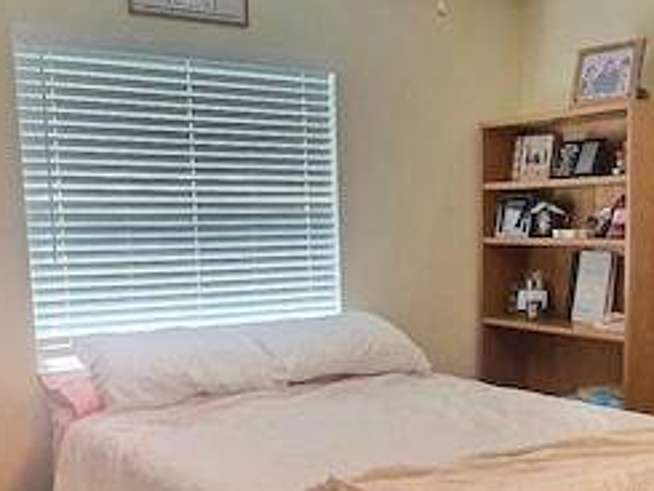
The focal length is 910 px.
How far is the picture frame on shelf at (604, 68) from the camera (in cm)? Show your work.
Opposite edges: (574, 72), (642, 72)
Real span ≈ 27.4 cm
Apparent span = 642 − 574 = 68 px
Distance = focal length × real span ÷ apparent span = 910 × 27.4 ÷ 68 = 366.7 cm
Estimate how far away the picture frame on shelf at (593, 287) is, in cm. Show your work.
Opposite edges: (596, 248), (590, 325)
Real span ≈ 32.1 cm
Apparent span = √((596 − 590)² + (325 − 248)²) = 77 px
Distance = focal length × real span ÷ apparent span = 910 × 32.1 ÷ 77 = 379.4 cm
